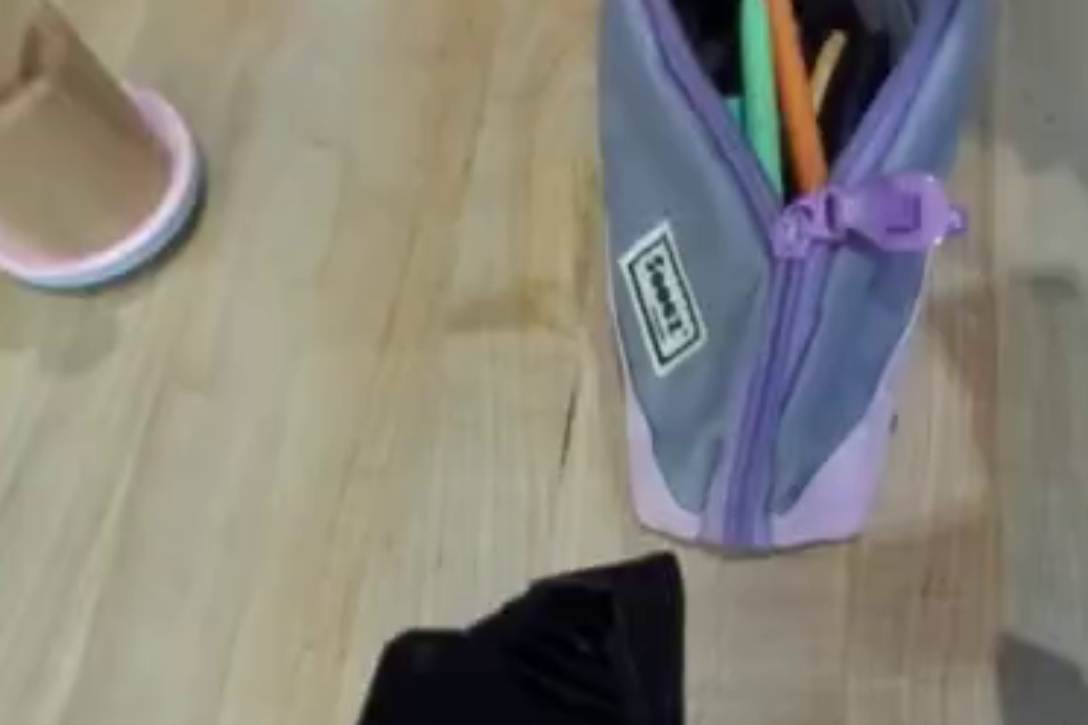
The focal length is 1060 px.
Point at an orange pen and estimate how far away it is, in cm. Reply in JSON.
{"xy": [788, 45], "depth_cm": 33.7}
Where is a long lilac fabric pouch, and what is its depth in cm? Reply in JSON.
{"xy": [761, 287], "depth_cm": 26.1}
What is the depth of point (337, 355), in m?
0.353
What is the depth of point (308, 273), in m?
0.364
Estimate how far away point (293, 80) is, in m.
0.394
